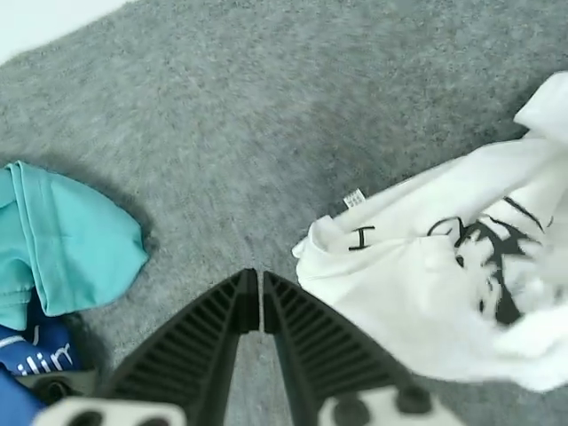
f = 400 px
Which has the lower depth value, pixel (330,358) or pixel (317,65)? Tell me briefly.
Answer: Looks like pixel (330,358).
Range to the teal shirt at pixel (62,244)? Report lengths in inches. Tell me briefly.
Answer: Around 11in.
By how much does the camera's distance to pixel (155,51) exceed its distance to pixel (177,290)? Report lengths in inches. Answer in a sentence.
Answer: The gap is 2in.
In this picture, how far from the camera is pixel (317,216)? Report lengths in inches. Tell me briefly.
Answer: Depth: 12in.
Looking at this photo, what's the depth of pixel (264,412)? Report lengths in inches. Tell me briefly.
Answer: 11in from the camera.
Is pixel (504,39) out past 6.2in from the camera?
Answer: yes
